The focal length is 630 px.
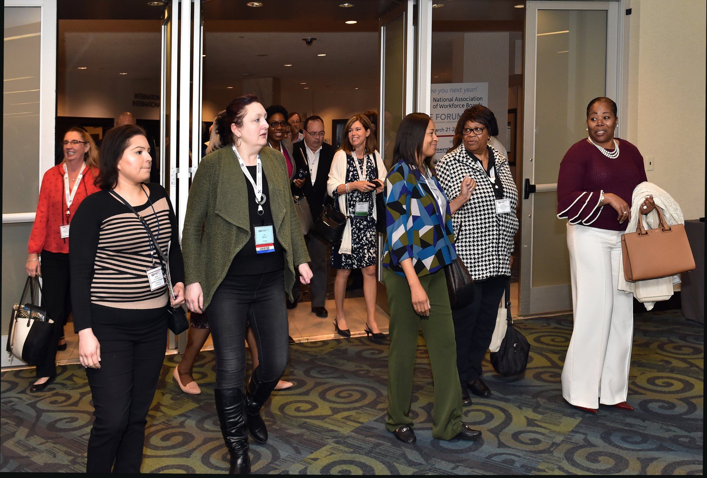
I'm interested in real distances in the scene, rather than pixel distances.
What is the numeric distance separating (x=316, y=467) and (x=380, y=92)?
3839 millimetres

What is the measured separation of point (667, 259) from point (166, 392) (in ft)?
9.73

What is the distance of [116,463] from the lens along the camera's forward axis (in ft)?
7.93

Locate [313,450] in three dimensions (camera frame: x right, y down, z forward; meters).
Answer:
(-0.19, 1.01, 3.01)

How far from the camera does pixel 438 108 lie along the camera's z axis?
23.2ft

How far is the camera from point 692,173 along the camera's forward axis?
6.22 meters

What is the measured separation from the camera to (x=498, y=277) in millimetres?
3510

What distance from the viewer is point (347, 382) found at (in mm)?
4035

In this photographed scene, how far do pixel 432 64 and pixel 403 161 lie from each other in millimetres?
9287

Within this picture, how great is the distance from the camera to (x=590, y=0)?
5.75 m

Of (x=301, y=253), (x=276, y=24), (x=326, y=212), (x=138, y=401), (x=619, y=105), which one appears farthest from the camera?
(x=276, y=24)

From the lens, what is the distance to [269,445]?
10.1 feet

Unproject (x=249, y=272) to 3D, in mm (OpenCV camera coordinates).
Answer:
(-438, 142, 2654)

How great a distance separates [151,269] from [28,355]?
5.01 ft

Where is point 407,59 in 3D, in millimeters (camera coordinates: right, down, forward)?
(458, -1514, 5293)

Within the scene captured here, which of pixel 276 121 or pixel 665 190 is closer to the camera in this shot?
pixel 276 121

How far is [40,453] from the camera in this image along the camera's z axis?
3018 millimetres

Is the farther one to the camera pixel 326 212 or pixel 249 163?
pixel 326 212

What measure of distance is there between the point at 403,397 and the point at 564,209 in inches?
53.0

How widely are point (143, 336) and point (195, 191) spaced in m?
0.69

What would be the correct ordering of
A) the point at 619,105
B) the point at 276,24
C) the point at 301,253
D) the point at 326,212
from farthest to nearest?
the point at 276,24 > the point at 619,105 > the point at 326,212 > the point at 301,253

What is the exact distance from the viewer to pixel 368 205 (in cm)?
503

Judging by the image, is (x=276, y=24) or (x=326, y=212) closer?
(x=326, y=212)
